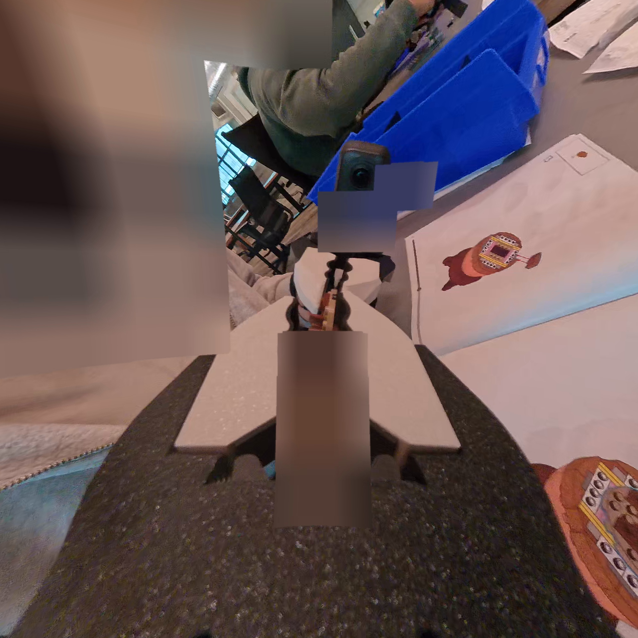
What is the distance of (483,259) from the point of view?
245 millimetres

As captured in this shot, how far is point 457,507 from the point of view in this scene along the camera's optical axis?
4.9 centimetres

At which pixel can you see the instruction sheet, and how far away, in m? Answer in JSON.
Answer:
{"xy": [518, 214], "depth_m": 0.249}

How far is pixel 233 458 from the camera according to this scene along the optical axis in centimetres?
6.2

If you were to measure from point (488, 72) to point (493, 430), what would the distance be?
32.6 centimetres

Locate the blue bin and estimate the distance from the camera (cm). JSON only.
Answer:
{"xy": [448, 113], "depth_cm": 28.0}

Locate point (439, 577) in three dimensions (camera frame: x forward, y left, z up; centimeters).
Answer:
(4.1, -1.9, -4.0)

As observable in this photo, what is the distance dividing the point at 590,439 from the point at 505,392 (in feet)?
0.142

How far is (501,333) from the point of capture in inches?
7.71

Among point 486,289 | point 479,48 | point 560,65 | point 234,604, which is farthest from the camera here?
point 479,48

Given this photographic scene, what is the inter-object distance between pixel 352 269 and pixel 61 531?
10.05 inches

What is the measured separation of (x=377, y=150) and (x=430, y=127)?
4.97 inches

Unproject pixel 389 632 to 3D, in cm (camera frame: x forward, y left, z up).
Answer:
(3.7, -1.0, -4.3)

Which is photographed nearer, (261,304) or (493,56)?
(493,56)

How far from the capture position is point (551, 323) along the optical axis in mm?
176

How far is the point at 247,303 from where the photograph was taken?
33.7 cm

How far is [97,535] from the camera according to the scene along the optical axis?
48 millimetres

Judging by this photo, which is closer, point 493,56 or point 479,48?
point 493,56

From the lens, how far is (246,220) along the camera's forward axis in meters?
2.895
